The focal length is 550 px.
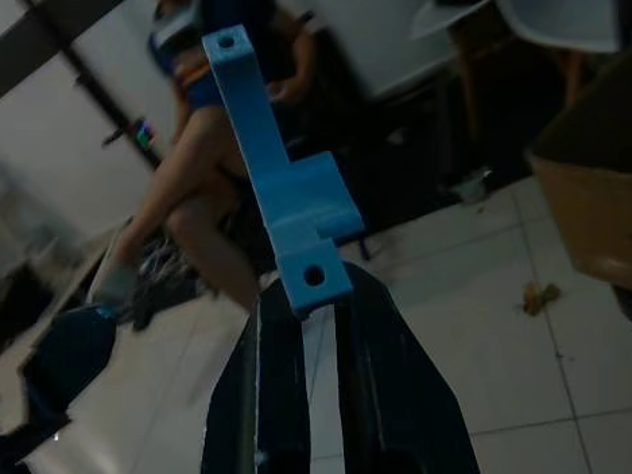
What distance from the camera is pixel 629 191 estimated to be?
1.687ft

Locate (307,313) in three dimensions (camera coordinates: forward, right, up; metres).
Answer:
(0.082, -0.001, -0.011)

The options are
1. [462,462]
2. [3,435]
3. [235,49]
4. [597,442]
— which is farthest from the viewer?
[597,442]

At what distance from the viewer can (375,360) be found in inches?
3.15

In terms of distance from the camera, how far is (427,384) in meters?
0.08

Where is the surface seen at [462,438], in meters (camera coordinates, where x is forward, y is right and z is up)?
(0.074, 0.019, -0.026)

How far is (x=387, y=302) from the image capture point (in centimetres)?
9.4

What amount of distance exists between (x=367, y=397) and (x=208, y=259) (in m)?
1.29

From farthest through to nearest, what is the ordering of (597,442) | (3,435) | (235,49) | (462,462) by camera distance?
1. (597,442)
2. (3,435)
3. (235,49)
4. (462,462)

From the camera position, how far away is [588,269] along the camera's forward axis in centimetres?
66.9

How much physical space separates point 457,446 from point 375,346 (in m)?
0.02

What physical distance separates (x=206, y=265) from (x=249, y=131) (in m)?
1.27

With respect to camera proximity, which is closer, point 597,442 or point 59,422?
point 59,422

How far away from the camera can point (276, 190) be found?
0.11 meters

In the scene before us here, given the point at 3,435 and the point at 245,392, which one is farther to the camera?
the point at 3,435

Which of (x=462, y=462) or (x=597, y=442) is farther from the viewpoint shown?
(x=597, y=442)

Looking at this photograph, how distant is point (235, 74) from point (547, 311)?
1159 millimetres

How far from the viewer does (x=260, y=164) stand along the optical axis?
113 millimetres

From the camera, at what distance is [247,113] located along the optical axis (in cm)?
11.4

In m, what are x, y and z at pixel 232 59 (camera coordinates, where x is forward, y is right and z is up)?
(0.115, -0.018, 0.038)

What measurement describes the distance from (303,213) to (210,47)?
47mm

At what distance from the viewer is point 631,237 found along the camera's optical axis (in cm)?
56.7

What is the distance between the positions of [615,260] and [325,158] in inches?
23.35
